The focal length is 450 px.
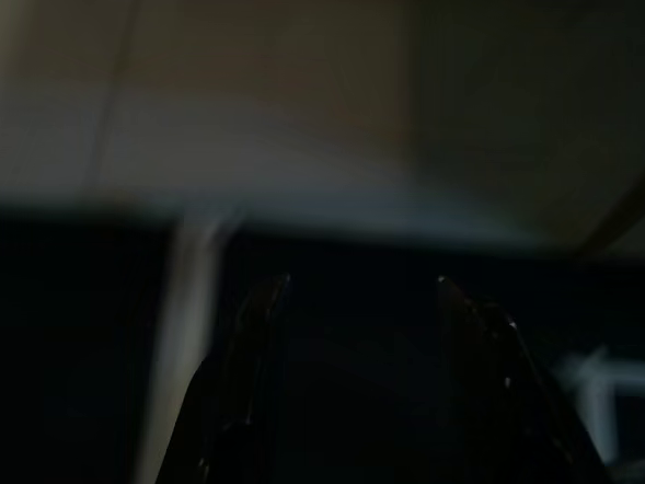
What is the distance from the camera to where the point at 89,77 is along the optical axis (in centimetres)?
79.8

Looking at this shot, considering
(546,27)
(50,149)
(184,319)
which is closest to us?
(184,319)

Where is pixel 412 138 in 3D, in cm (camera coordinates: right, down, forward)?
(16.2, -18.7, 80.1)

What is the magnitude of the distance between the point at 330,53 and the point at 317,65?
0.04 meters

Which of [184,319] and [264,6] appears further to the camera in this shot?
[264,6]

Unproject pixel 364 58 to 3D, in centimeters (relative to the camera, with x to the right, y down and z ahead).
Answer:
(7.9, -34.8, 84.2)

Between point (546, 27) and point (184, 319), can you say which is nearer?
point (184, 319)

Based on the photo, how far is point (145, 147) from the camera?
76.1cm

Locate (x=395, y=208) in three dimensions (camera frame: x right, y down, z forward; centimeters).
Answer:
(12.5, -5.7, 76.2)

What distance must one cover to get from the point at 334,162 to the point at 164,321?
1.244 feet

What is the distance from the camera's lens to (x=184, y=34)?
2.731ft

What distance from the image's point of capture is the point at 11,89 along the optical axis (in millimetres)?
787

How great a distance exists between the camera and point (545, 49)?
0.87 metres

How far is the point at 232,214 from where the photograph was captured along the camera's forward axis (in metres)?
0.72

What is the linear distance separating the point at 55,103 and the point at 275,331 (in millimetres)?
877

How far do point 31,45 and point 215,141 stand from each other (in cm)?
39.5

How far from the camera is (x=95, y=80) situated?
0.80 metres

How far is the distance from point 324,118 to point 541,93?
1.377 feet

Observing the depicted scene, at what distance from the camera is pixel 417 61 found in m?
0.85

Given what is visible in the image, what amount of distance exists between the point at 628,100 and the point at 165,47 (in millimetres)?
880

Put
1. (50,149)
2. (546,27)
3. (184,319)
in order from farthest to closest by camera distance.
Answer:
(546,27), (50,149), (184,319)

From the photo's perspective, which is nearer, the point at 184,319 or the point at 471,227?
the point at 184,319

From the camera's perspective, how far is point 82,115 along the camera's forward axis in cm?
77.6
